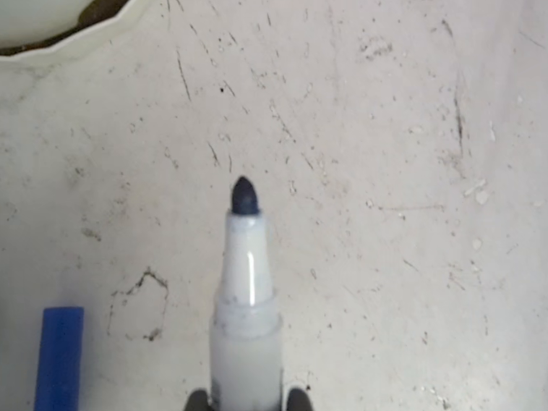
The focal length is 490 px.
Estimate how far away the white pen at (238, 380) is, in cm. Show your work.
Actual size ≈ 1.2 cm
Edge pixels: (211, 381), (281, 380)
Size in pixels = √((281 − 211)² + (381 − 380)²) = 70 px
Distance from the camera = focal length × actual size / size in pixels = 490 × 1.2 / 70 = 8.4 cm
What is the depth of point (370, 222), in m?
0.192
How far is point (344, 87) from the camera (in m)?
0.204
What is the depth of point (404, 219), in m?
0.194
